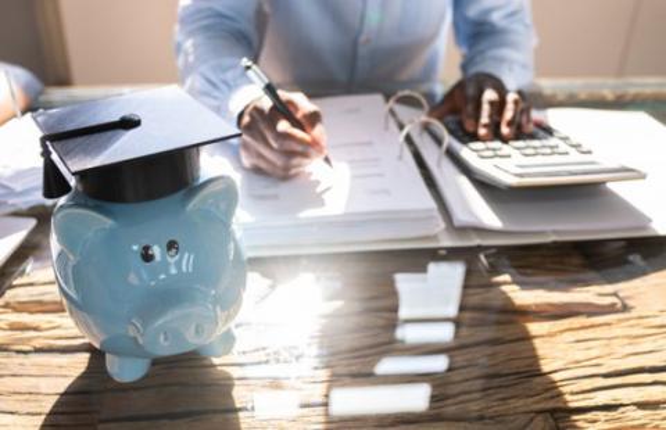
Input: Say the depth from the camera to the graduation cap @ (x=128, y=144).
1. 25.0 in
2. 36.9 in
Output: 1
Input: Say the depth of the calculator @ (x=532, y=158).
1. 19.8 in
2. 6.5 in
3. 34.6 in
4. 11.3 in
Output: 3
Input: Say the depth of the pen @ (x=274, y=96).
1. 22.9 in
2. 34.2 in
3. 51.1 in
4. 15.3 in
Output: 2
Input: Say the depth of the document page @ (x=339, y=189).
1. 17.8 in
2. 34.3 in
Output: 2
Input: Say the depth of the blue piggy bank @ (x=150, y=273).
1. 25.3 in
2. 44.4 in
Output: 1
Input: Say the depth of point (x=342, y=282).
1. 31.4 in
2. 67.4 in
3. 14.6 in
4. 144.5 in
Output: 1
